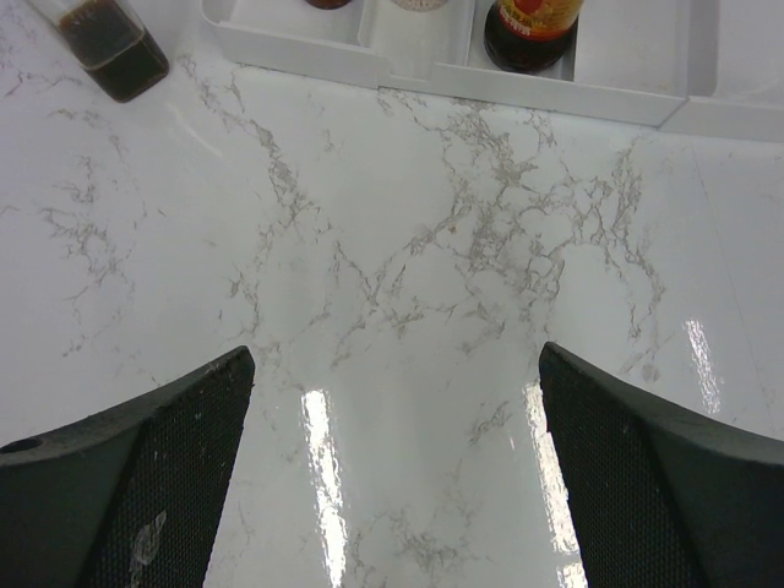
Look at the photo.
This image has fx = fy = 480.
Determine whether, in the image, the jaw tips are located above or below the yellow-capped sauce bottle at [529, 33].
below
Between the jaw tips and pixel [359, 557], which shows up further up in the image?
the jaw tips
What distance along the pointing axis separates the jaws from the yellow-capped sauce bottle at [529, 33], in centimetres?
27.4 centimetres
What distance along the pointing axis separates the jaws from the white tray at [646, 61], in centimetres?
30.9 centimetres
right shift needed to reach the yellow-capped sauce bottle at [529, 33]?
yes
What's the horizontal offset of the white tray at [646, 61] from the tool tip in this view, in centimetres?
20.2 centimetres to the right
